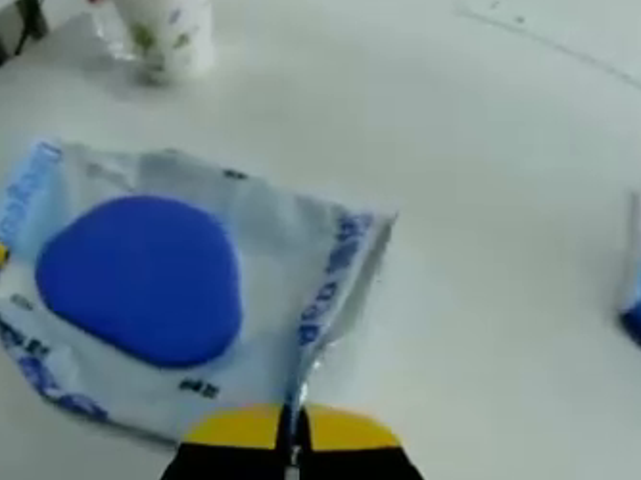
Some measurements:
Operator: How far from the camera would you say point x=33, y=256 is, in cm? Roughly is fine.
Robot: About 18 cm from the camera.
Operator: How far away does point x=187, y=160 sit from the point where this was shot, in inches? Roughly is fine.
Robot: Roughly 8 in.
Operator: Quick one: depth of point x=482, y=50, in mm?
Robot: It's roughly 286 mm from the lens.
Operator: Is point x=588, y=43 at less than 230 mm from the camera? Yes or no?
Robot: no
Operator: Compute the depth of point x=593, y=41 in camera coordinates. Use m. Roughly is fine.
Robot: That's 0.31 m.
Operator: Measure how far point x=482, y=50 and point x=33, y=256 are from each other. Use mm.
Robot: About 345 mm, straight-line.
